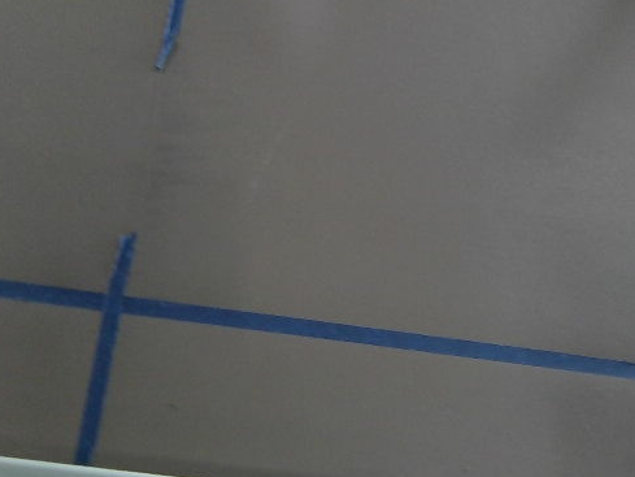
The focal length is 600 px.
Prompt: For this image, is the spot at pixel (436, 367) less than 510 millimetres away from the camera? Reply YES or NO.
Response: YES

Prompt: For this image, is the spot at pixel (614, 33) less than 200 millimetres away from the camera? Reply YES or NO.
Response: NO

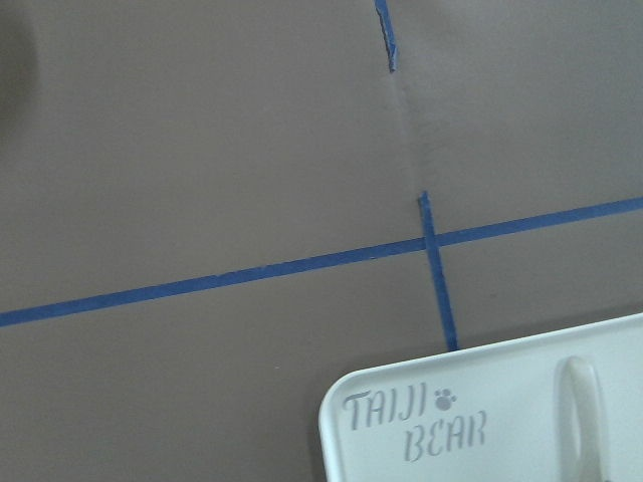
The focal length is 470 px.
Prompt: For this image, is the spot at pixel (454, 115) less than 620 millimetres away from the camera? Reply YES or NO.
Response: YES

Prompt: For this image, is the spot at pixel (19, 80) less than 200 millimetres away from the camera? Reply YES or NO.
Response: NO

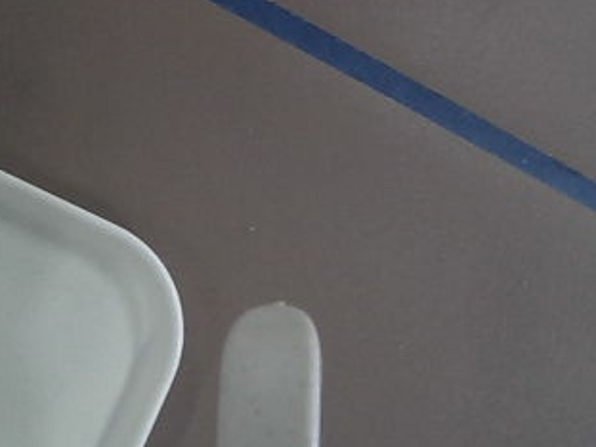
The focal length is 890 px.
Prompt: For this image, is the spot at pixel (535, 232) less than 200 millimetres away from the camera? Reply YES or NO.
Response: NO

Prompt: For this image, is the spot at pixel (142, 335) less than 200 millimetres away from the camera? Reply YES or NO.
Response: NO

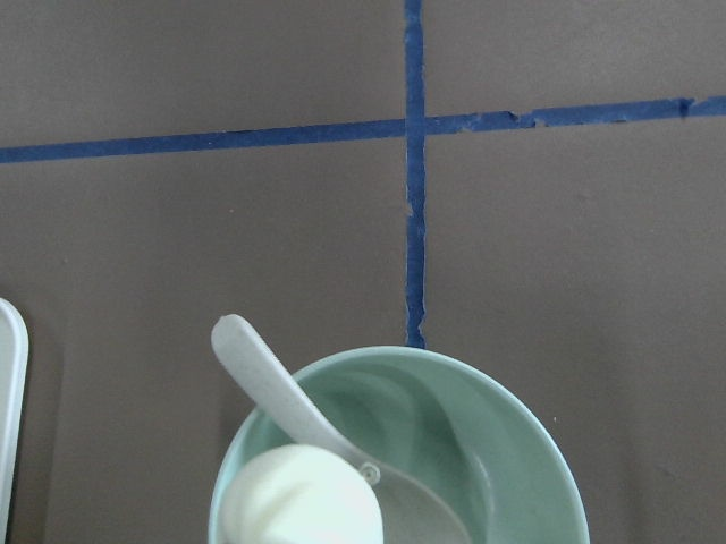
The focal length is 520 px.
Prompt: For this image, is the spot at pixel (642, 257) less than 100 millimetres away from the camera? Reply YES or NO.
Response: NO

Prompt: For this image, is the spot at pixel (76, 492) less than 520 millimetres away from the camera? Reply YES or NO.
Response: YES

